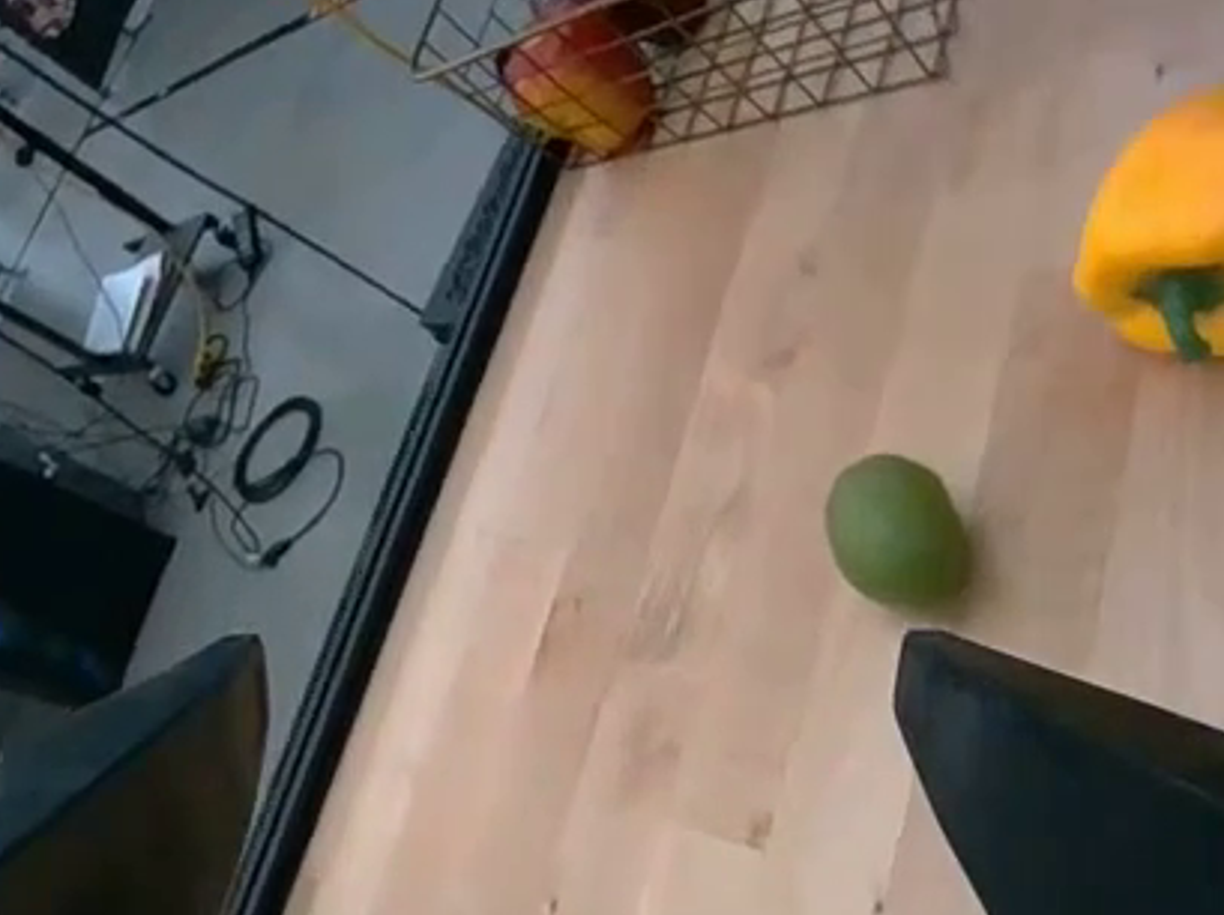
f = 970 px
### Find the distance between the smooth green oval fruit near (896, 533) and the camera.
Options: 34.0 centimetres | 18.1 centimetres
34.0 centimetres

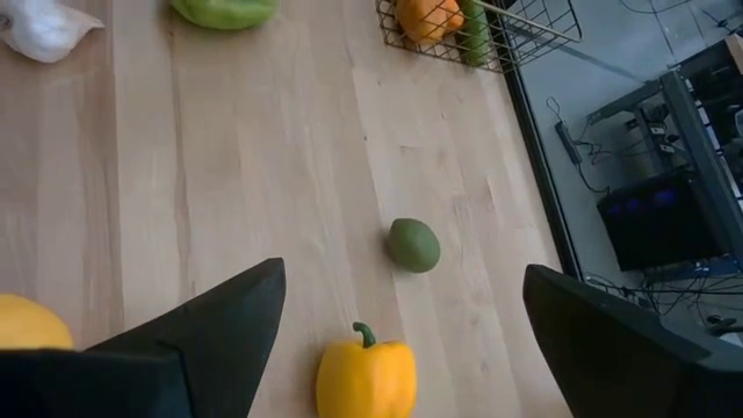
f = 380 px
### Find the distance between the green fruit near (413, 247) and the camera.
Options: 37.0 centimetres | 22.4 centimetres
37.0 centimetres

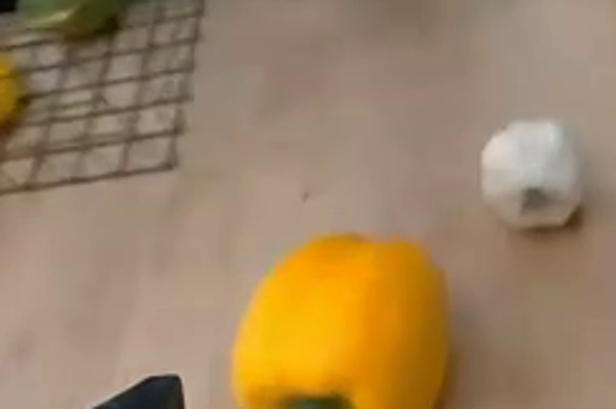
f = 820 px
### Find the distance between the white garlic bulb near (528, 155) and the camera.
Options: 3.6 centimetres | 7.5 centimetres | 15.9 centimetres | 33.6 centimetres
33.6 centimetres

